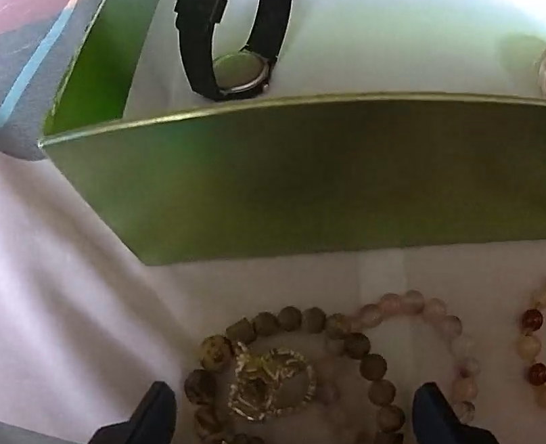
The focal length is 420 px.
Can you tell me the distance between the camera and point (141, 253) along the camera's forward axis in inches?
5.43

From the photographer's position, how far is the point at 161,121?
84 millimetres

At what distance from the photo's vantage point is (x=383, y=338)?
126 millimetres

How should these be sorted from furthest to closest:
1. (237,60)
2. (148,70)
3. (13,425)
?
(237,60)
(148,70)
(13,425)

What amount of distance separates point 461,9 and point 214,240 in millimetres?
207

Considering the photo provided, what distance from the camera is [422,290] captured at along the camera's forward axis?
5.22 inches

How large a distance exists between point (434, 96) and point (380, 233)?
0.060 meters

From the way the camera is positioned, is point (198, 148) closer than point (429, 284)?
Yes

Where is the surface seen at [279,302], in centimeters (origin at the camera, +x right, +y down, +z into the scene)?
(0.2, 2.6, 13.6)

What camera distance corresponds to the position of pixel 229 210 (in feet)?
0.382

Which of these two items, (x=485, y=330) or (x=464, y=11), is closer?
(x=485, y=330)

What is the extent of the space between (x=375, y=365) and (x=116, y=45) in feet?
0.450

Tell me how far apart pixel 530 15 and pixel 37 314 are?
0.319 m

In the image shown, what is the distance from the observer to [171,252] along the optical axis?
13.9 centimetres

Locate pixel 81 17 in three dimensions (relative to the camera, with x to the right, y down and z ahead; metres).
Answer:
(-0.137, -0.151, 0.252)

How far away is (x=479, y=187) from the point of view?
10.7cm

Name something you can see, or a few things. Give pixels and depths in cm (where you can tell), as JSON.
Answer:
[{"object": "pink bead bracelet", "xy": [437, 319]}, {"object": "green box", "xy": [427, 173], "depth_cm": 10.2}, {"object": "black watch", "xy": [237, 33], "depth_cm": 21.1}, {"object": "dark bead bracelet", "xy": [297, 397]}]

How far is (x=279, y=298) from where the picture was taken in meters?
0.137
